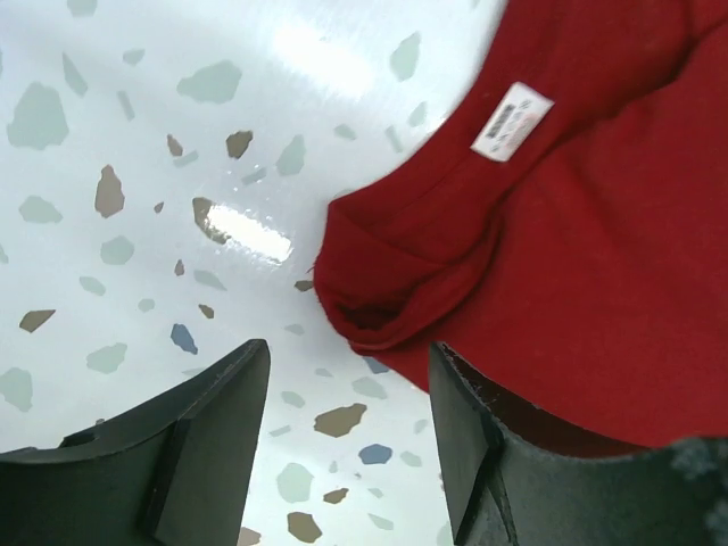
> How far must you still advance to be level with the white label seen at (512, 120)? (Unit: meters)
0.070 m
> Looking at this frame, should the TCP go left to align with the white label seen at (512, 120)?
no
